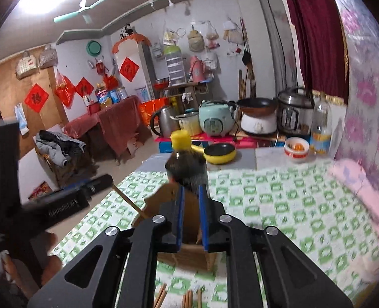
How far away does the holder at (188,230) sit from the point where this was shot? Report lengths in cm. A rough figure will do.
26
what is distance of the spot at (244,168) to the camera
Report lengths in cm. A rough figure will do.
58
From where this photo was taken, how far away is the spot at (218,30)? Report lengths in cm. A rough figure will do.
167
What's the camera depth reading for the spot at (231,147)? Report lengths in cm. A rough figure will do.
69
